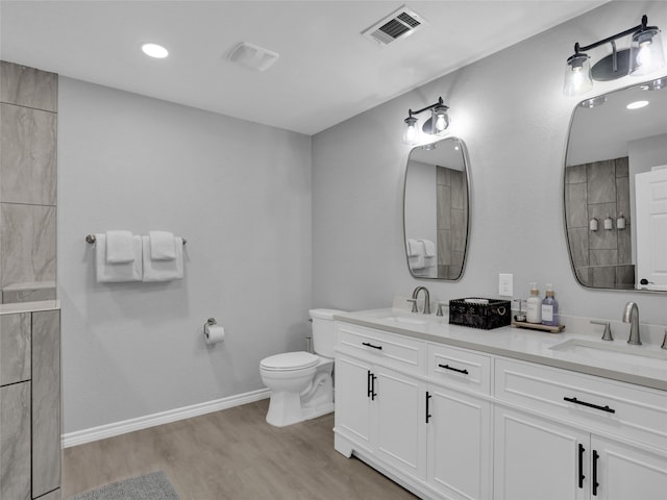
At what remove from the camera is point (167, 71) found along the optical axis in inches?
99.7

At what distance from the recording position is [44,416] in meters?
1.33

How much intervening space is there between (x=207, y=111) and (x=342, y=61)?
1346mm

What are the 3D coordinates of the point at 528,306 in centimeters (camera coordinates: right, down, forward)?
(103, 30, 205)

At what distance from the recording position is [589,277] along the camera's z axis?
6.24ft

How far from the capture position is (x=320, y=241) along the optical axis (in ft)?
12.2

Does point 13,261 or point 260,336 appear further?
point 260,336

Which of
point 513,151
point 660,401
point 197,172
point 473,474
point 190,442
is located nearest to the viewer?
point 660,401

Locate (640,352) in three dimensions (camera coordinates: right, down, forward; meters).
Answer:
(1.28, 0.43, 1.61)

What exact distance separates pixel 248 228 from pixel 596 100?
260 cm

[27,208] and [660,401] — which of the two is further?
[27,208]

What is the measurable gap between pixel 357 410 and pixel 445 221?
4.34ft

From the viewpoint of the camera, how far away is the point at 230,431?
2.82 m

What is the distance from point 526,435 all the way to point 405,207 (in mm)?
1681

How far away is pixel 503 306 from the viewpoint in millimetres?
2113

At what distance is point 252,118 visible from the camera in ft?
11.0

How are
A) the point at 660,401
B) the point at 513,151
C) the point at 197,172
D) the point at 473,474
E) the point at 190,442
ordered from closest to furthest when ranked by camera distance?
the point at 660,401 → the point at 473,474 → the point at 513,151 → the point at 190,442 → the point at 197,172

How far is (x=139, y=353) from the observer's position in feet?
9.39

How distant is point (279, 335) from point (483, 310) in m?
2.06

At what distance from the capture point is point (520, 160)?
7.11 feet

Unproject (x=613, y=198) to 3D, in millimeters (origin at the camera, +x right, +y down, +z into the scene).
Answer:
(1314, -242, 1820)

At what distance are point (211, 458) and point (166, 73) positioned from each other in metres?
2.51

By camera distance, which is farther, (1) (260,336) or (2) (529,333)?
(1) (260,336)
